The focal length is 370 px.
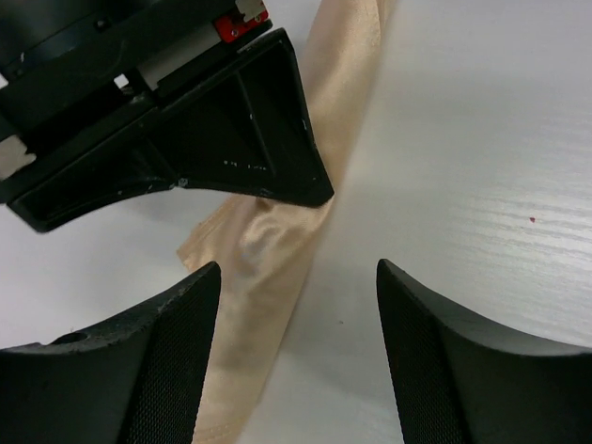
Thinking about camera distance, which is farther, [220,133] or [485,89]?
[485,89]

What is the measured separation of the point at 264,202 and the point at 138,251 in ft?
0.371

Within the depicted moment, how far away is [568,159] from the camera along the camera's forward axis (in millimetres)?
152

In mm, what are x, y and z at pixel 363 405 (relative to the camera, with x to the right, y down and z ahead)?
(31, 86, 170)

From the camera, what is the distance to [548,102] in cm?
15.8

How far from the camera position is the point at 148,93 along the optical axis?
107 millimetres

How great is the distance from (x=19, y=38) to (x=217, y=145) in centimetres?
6.1

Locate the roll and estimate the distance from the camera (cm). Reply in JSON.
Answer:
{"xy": [266, 249], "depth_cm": 17.3}

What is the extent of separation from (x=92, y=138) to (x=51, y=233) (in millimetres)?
225

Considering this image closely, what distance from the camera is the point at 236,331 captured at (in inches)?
6.93

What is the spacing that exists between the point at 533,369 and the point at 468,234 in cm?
12.3

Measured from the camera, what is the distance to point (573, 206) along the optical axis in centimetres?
14.9

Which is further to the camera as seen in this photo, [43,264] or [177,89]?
[43,264]

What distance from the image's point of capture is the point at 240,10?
0.113 meters

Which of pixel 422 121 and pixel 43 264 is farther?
pixel 43 264

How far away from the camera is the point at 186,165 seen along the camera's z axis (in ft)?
0.415

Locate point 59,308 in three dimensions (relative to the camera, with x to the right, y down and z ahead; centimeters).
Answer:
(-17.0, 6.2, 26.3)

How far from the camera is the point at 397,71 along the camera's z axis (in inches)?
7.43
